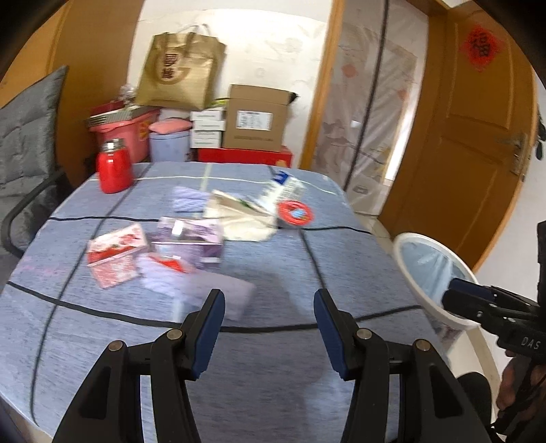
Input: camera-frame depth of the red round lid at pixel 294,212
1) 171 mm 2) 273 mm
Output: 2) 273 mm
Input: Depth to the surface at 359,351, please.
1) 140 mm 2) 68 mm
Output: 2) 68 mm
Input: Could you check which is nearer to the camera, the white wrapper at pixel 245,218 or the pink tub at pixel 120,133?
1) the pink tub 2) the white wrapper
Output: 2) the white wrapper
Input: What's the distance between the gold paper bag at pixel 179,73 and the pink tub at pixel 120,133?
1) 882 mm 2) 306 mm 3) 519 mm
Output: 2) 306 mm
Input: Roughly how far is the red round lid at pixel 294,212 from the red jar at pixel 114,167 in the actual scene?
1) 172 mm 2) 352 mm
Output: 2) 352 mm
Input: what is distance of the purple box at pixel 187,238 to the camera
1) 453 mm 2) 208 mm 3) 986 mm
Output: 2) 208 mm
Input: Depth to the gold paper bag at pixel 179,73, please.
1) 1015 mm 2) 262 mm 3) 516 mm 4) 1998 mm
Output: 3) 516 mm
